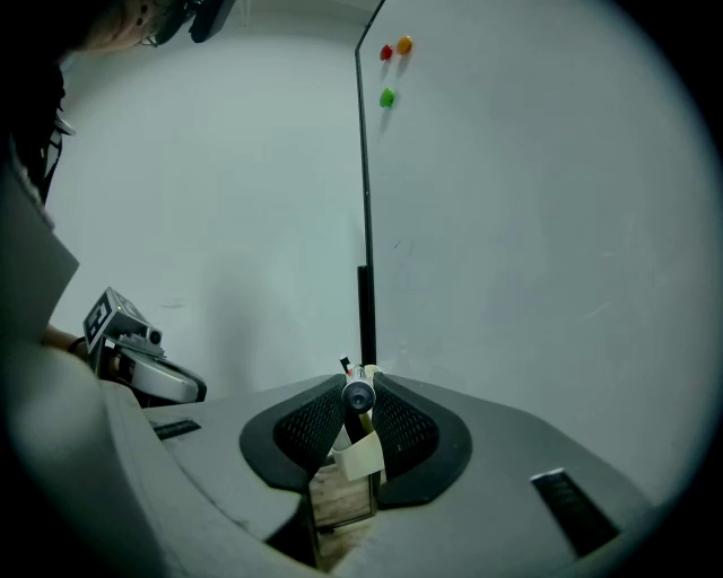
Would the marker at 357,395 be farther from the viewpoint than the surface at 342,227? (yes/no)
no

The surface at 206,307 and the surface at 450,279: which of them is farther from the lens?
Measured from the camera, the farther of the surface at 206,307 and the surface at 450,279 is the surface at 206,307.

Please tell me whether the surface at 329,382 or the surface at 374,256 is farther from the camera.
Between the surface at 329,382 and the surface at 374,256, the object deeper in the scene is the surface at 374,256.

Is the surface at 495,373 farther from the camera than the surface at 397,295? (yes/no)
no

